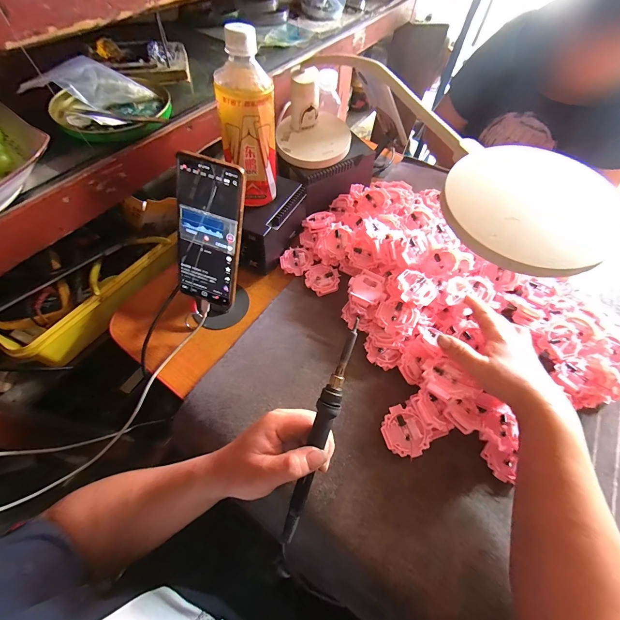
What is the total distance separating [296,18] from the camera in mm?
565

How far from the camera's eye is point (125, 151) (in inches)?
12.99

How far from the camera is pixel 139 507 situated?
287 mm

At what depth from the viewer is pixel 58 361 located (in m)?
0.410

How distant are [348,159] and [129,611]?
606 millimetres

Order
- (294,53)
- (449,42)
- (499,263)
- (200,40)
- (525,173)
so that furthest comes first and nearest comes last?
(449,42), (200,40), (294,53), (525,173), (499,263)

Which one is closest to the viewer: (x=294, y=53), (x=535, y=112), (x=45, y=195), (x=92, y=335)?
(x=45, y=195)

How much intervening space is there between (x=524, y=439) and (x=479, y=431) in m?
0.057

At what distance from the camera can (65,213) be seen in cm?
30.5

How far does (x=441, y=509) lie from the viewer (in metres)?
0.308

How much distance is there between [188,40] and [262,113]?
40.6cm

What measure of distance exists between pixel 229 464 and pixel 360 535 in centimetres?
15.3

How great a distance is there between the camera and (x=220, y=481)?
266 mm

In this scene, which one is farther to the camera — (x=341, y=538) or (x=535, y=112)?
(x=535, y=112)

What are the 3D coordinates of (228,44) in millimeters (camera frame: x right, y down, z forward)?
(-82, -270, 292)

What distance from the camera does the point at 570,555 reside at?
0.741ft

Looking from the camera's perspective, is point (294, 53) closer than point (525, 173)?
No

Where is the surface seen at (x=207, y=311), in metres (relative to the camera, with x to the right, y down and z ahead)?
(-0.136, 0.002, 0.382)

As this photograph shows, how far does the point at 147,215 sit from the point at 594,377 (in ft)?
2.177

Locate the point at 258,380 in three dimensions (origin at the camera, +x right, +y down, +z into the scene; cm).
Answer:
(-6.6, 9.1, 37.2)

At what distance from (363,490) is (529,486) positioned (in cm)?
15.6

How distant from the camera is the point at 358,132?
101.8 centimetres

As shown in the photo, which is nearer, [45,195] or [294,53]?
[45,195]
